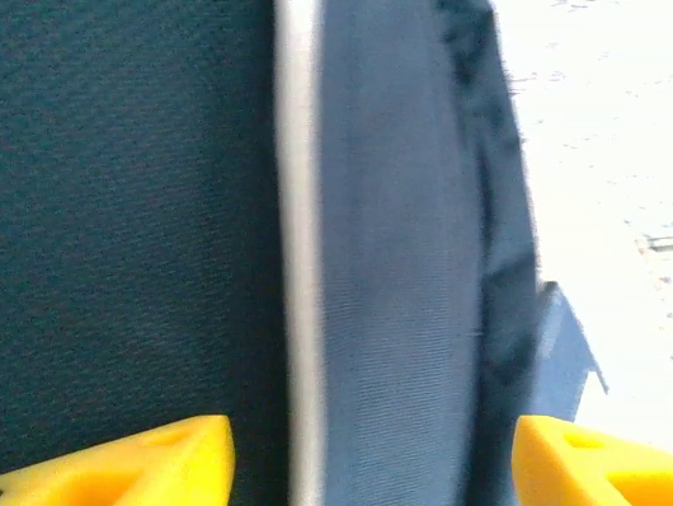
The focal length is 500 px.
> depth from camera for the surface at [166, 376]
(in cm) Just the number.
8.7
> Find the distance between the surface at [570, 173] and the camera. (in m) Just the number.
0.469
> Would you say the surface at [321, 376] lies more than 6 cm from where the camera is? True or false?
True
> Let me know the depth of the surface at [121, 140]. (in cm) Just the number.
8.3
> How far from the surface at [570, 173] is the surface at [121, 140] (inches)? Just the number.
18.5
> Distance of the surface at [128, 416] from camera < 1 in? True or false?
False
